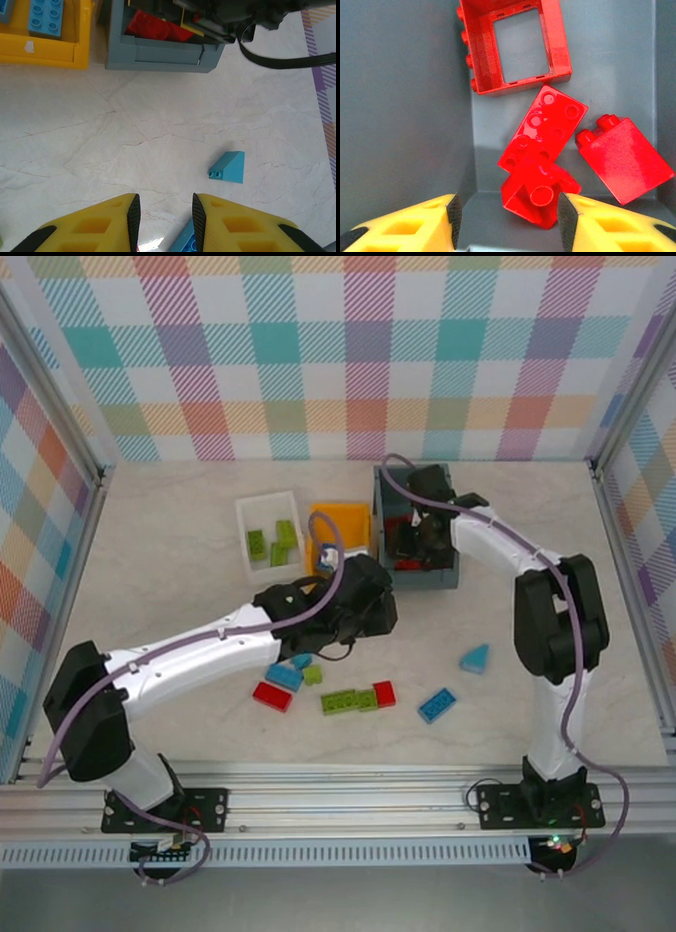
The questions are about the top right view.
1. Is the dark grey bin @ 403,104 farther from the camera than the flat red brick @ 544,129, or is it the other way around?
The flat red brick.
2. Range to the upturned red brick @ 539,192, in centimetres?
11.1 centimetres.
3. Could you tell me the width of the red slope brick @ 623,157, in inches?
1.2 inches.
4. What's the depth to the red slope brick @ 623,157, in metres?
0.110 metres.
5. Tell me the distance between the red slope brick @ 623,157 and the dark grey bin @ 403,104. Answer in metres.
0.114 metres.
